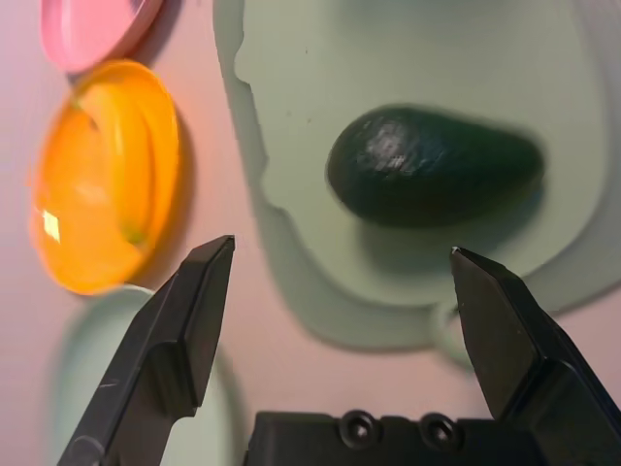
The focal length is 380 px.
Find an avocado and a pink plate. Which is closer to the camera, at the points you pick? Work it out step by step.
Avocado: pixel (408, 165), depth: about 13.4 cm
Pink plate: pixel (84, 33), depth: about 38.1 cm
Comparison: 13.4 < 38.1
Closer: avocado
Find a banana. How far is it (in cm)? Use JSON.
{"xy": [117, 116], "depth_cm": 29.5}
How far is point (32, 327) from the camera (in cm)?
35.9
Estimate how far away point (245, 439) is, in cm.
22.6
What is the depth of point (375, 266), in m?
0.191
